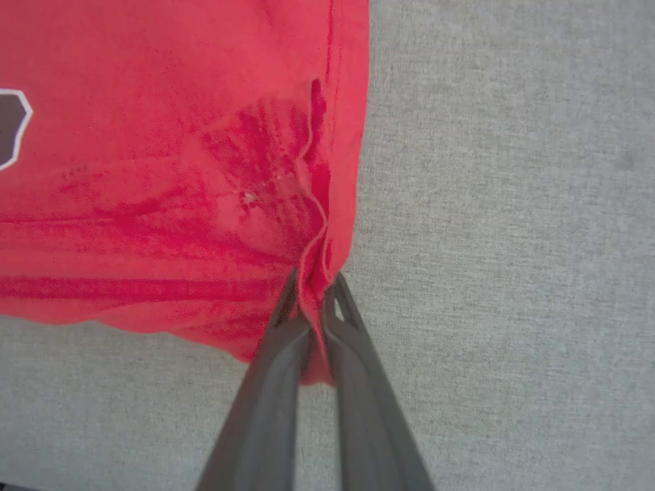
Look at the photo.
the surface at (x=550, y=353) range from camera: 156 millimetres
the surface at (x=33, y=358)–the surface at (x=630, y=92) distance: 303 millimetres
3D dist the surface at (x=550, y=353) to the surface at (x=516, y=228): 58 millimetres
